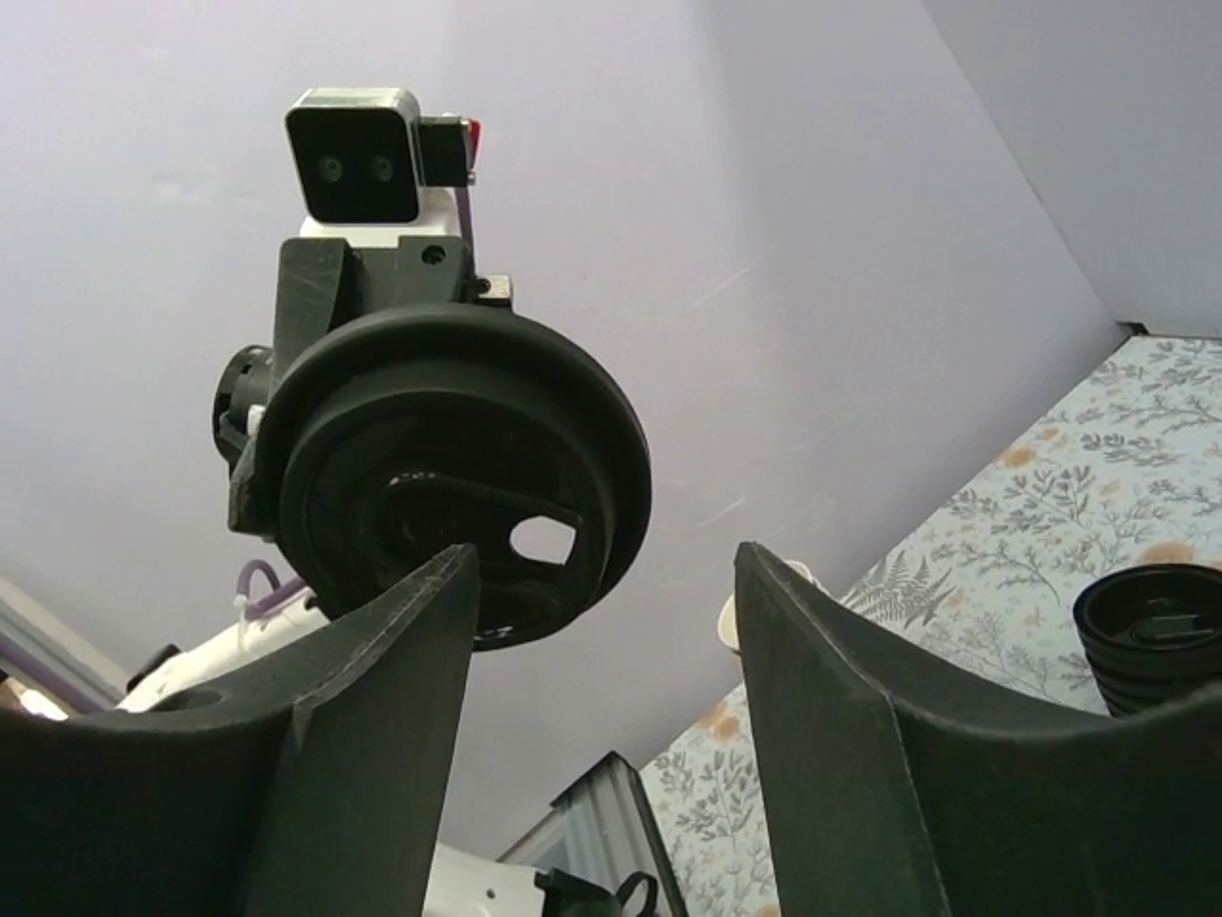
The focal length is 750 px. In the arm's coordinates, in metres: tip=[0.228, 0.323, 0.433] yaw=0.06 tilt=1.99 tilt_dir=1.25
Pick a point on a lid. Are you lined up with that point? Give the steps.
Lid: pixel (449, 478)
Going straight down, the gripper lands: below the picture
Offset right in the picture ≈ -0.016 m
Offset up in the picture ≈ 0.012 m
Picture right, in the arm's axes = (cos(yaw), sin(yaw)) = (cos(0.06), sin(0.06)) = (0.998, 0.060)
Picture up, in the arm's axes = (-sin(yaw), cos(yaw)) = (-0.060, 0.998)
Move = offset right × picture right + offset up × picture up = -0.016 × (0.998, 0.060) + 0.012 × (-0.060, 0.998) = (-0.017, 0.011) m
New position = tip + move = (0.228, 0.323) + (-0.017, 0.011) = (0.211, 0.334) m
Distance to move = √((-0.017)² + 0.011²) = 0.02025 m
Lined up (within 0.02 m)? 0.02025 ≥ 0.02, so no
